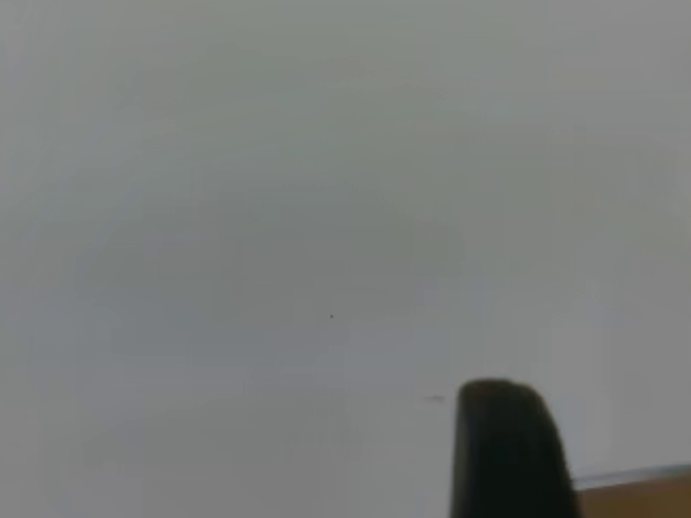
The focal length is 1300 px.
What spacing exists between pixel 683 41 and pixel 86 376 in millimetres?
275

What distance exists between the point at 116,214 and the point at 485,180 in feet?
0.481

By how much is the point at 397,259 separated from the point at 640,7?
15.2 centimetres

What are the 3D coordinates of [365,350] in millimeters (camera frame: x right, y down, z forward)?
(8, 34, 494)

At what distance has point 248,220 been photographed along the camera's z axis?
0.511 meters

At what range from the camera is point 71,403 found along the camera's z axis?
1.593ft

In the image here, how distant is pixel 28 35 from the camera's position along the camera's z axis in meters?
0.539

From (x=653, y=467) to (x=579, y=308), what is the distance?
63 mm

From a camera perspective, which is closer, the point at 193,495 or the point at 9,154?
the point at 193,495

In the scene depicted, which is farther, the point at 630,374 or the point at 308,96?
the point at 308,96

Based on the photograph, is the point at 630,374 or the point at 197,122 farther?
the point at 197,122

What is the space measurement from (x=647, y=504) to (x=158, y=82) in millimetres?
1007

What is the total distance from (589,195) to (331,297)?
0.360 feet

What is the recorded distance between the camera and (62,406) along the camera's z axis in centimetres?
48.5

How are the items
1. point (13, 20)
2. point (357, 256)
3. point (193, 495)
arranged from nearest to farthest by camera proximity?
1. point (193, 495)
2. point (357, 256)
3. point (13, 20)

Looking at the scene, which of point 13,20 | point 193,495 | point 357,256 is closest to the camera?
point 193,495

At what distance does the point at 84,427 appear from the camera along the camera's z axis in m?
0.483

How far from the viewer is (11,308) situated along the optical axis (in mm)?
498

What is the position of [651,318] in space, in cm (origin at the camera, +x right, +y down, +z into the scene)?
(11.4, 2.2, 49.9)

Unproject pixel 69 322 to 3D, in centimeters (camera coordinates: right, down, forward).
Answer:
(-10.5, 2.4, 49.6)

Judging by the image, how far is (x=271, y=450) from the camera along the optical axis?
0.480 metres

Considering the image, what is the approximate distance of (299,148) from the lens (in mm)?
522

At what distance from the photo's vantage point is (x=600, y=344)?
49.5 centimetres
